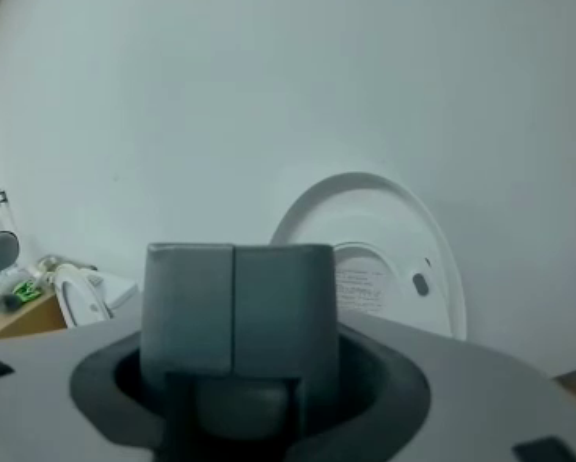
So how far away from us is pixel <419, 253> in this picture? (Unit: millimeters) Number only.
397
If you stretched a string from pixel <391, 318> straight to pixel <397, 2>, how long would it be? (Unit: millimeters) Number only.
618
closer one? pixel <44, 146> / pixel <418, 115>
pixel <418, 115>
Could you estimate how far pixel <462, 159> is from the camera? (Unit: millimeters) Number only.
413
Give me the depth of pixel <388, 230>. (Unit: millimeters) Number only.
412
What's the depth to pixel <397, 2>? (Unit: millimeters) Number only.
311
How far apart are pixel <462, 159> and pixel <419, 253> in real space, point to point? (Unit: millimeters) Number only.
212
